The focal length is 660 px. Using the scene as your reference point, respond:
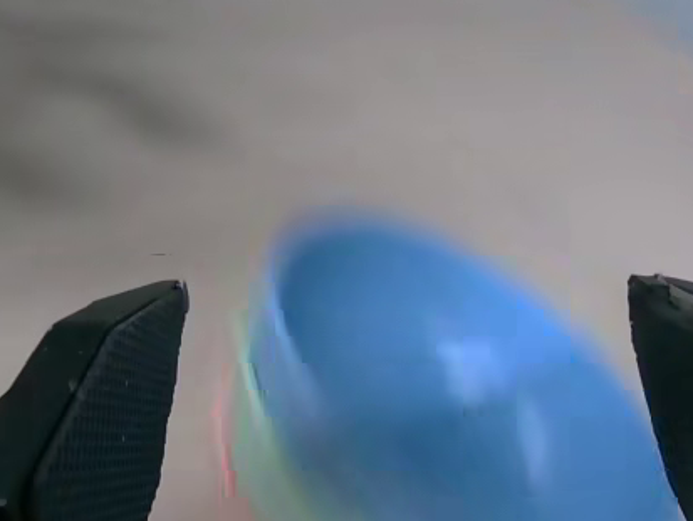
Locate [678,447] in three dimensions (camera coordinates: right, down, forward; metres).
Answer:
(0.044, 0.025, 0.088)

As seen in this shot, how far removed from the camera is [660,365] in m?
0.09

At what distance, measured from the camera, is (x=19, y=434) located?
0.06 m

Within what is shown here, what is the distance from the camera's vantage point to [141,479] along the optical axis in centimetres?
8.6

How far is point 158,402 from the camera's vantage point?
0.09 meters

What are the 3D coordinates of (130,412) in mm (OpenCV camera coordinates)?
(-26, 18, 81)

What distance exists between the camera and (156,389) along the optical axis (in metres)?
0.09

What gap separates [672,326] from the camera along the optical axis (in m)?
0.09

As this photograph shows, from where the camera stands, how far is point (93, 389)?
0.229ft

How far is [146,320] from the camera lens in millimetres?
86

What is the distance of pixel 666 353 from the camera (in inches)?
3.51

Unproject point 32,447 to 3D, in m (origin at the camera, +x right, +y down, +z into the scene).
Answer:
(-0.029, 0.017, 0.061)
